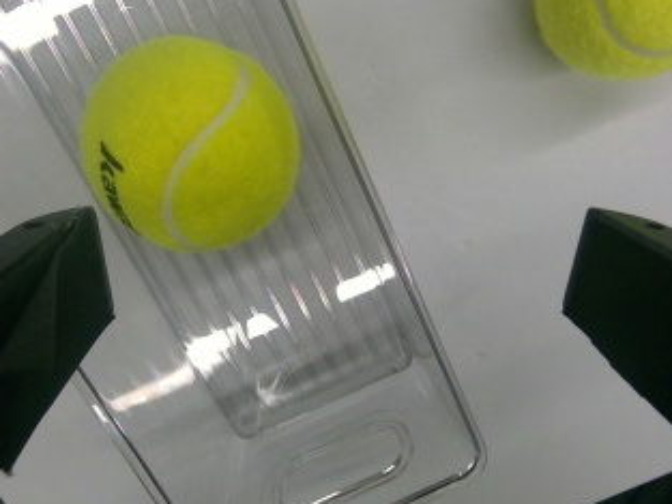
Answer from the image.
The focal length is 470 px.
- Estimate how far from the lens point 82,412 is.
- 0.203 m.
- What's farther from the viewpoint: point 445,93 or point 245,63?
- Point 445,93.
- How far into the scene is point 312,277, counting from the camera?
- 0.202 m.
- Okay, point 484,346 versus point 563,33: which one's closer to the camera?
- Point 563,33.
- Need depth of point 35,490 from the camera.
- 0.208 m.
